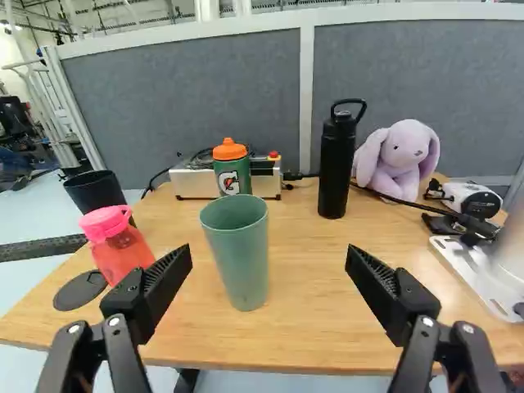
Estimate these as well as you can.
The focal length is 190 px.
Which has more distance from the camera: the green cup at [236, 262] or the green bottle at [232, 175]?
green bottle
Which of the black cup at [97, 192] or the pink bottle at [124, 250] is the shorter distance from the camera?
pink bottle
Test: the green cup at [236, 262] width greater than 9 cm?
no
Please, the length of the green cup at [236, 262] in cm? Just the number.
17.3
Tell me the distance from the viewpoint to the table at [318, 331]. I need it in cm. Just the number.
26.8
